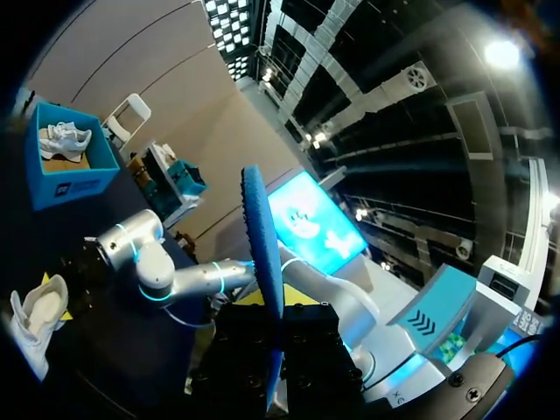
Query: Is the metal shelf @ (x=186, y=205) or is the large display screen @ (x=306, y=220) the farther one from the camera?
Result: It would be the large display screen.
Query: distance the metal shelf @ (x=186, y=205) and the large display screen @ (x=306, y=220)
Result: It's about 114.7 cm.
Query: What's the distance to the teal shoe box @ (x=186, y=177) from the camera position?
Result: Maybe 144.5 cm.
